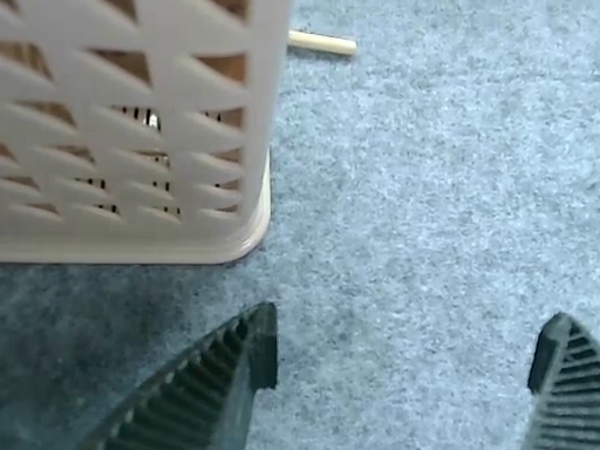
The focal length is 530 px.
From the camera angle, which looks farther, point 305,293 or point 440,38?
point 440,38

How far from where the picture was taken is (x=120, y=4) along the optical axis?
0.077m

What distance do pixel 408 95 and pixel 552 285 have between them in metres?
0.091

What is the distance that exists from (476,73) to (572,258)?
0.279 ft

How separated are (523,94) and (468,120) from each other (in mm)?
31

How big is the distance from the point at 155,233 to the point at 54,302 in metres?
0.038

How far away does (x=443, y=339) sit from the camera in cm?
17.7

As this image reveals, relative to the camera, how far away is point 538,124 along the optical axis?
0.214 m

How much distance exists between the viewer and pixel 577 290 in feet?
0.623

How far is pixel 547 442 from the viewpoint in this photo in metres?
0.080

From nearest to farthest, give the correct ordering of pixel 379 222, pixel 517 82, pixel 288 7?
pixel 288 7 < pixel 379 222 < pixel 517 82

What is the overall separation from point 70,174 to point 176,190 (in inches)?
0.94

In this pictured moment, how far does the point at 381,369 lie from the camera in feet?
0.561

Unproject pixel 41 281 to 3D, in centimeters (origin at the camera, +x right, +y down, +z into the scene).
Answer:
(-8.0, 1.8, 16.8)

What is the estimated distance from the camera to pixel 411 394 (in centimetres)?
17.0

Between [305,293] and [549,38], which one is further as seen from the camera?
[549,38]

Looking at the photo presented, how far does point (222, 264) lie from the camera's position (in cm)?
17.7

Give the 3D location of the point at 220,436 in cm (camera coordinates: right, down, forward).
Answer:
(-1.3, 3.4, 8.7)

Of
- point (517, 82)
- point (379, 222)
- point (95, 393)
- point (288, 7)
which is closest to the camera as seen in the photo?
point (288, 7)

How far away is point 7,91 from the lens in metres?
0.094

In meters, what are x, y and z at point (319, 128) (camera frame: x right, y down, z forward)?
(0.007, -0.037, 0.200)

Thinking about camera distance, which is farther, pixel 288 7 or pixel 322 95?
pixel 322 95

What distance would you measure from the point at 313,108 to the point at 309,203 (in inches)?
1.57
